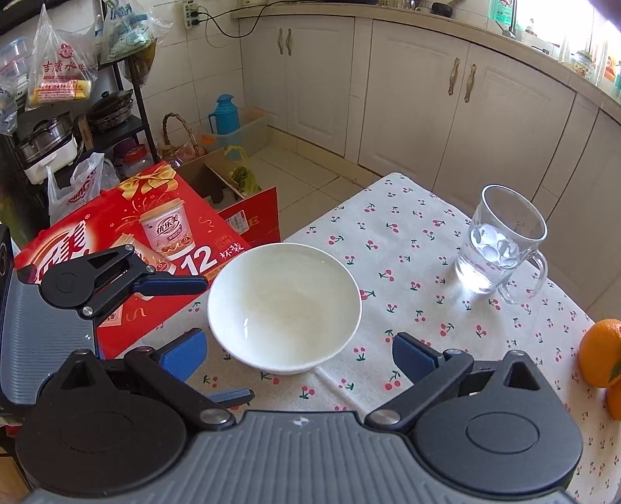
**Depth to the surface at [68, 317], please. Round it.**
About 13 cm

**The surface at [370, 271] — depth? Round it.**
About 29 cm

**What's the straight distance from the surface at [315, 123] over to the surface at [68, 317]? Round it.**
About 138 cm

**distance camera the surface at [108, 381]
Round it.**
About 6 cm

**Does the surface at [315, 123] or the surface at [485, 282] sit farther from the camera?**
The surface at [315, 123]

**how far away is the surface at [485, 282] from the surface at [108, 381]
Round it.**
About 31 cm

